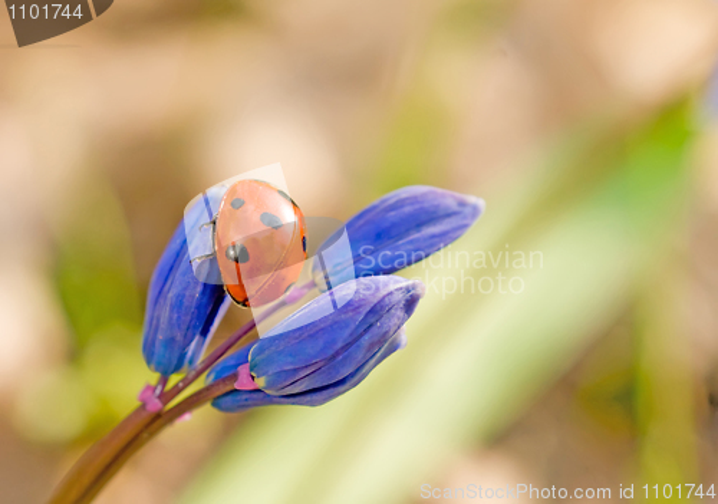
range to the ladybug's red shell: 3.1 centimetres.
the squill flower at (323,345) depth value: 3.1 centimetres.
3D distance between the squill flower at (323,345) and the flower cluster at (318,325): 0.1 centimetres.
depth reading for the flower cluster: 3.1 centimetres.
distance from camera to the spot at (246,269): 3.2 centimetres.
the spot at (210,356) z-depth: 3.6 centimetres.
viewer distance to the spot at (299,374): 3.2 centimetres.
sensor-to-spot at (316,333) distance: 3.1 centimetres.
